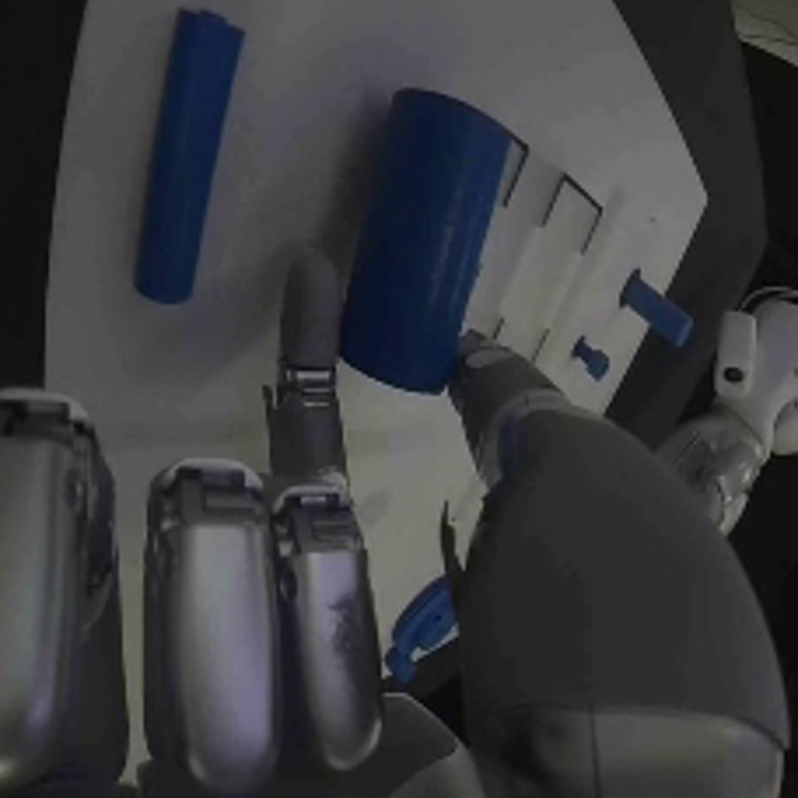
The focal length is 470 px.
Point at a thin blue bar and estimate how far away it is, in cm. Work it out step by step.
Location: (190, 155)
Opposite edges: (154, 302), (213, 14)
Apparent size = √((213 - 154)² + (302 - 14)²) = 294 px
Actual size ≈ 5.2 cm
Distance = focal length · actual size / apparent size = 470 · 5.2 / 294 = 8.3 cm
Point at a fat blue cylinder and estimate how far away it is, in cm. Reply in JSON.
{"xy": [425, 229], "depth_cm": 10.8}
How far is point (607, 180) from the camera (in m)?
0.20
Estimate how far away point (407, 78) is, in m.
0.12
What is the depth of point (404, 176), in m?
0.11
